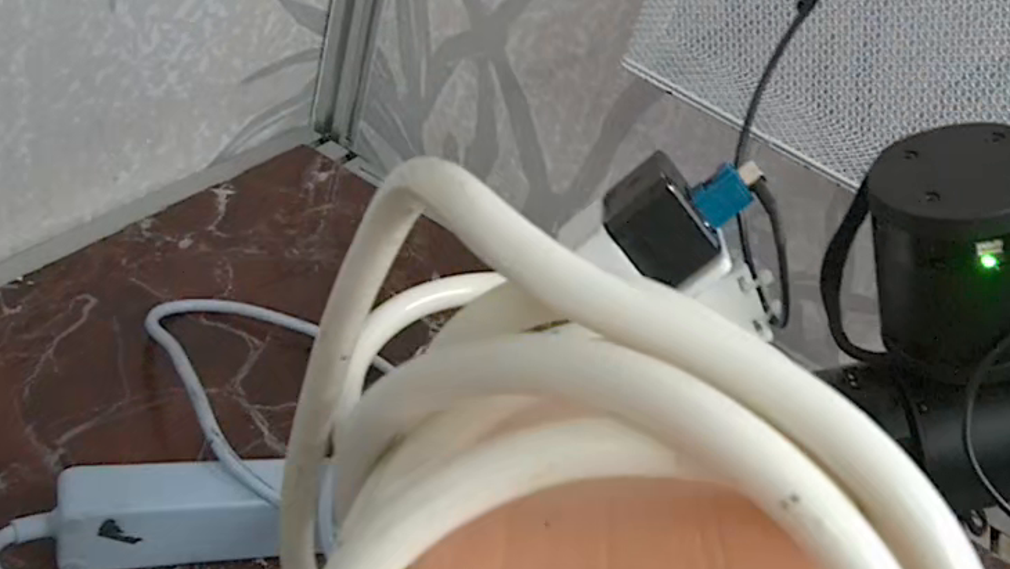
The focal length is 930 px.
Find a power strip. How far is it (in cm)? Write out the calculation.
Position in the image: (162, 514)
Edges: (160, 463), (168, 567)
Apparent size = √((168 − 160)² + (567 − 463)²) = 104 px
Real size ≈ 4.9 cm
Distance from the camera = focal length × real size / apparent size = 930 × 4.9 / 104 = 43.8 cm
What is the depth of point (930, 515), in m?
0.103
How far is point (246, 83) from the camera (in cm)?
77.3
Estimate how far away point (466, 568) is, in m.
0.105
